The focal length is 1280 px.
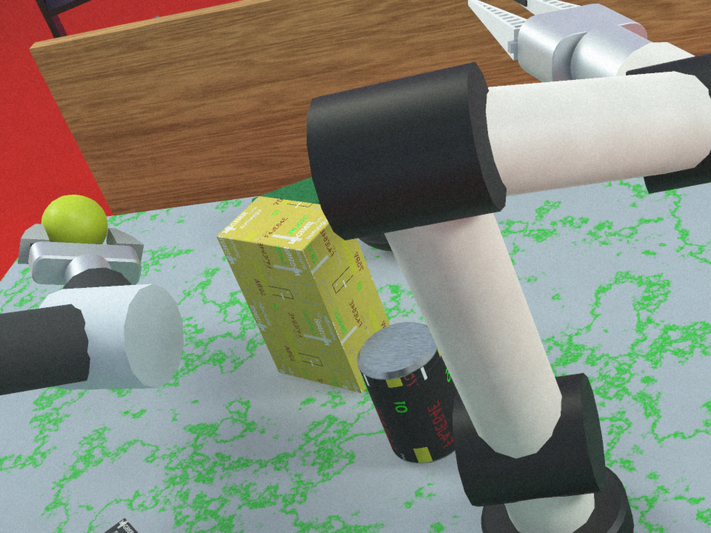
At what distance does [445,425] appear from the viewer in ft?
3.68

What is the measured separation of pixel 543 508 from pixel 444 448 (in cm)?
18.2

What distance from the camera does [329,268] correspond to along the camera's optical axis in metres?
1.19

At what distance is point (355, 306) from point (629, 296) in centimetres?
26.7

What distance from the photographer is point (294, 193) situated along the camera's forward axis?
154.2 centimetres

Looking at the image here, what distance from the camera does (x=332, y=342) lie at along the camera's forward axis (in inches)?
48.11

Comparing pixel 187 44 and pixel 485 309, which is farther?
pixel 187 44

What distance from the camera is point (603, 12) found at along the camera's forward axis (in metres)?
1.03

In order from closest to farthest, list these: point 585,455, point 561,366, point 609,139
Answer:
point 609,139
point 585,455
point 561,366

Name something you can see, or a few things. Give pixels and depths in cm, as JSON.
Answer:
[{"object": "can", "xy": [410, 391], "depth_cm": 109.0}]

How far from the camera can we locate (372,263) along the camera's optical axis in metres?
1.43

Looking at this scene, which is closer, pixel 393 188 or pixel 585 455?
pixel 393 188

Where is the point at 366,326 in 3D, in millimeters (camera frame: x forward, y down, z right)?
(1242, 58, 11)

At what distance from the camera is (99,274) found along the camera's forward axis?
48.65 inches

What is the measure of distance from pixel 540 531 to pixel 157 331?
0.41 m

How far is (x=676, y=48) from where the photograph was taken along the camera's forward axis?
3.040 ft

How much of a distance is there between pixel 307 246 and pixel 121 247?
26.7 centimetres

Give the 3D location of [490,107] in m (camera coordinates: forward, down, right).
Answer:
(0.760, -0.094, 0.080)
